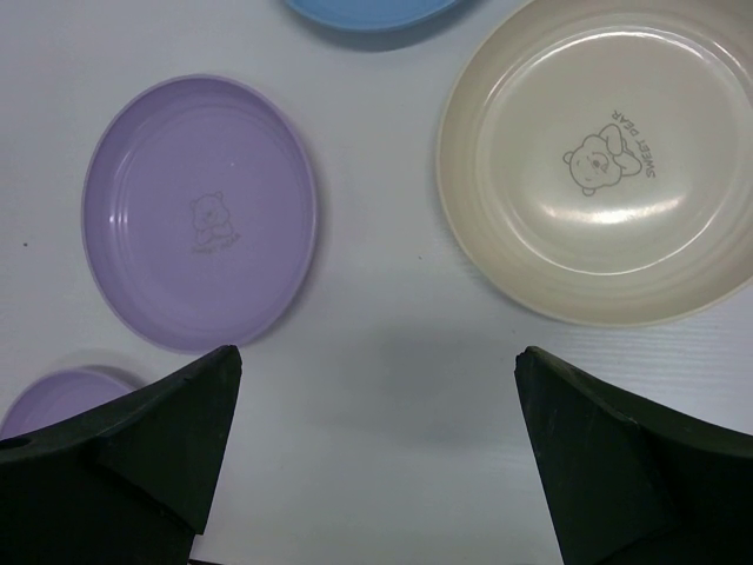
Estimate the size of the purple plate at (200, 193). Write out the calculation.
Actual span ≈ 19.9 cm
Edges: (199, 77), (199, 350)
Apparent span = 350 − 77 = 273 px
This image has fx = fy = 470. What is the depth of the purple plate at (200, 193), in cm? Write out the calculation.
Distance = focal length × actual span ÷ apparent span = 470 × 19.9 ÷ 273 = 34.3 cm
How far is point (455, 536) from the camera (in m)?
0.312
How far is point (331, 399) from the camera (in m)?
0.332
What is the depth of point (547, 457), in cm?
12.2
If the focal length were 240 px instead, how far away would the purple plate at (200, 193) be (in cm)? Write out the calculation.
Distance = focal length × actual span ÷ apparent span = 240 × 19.9 ÷ 273 = 17.5 cm
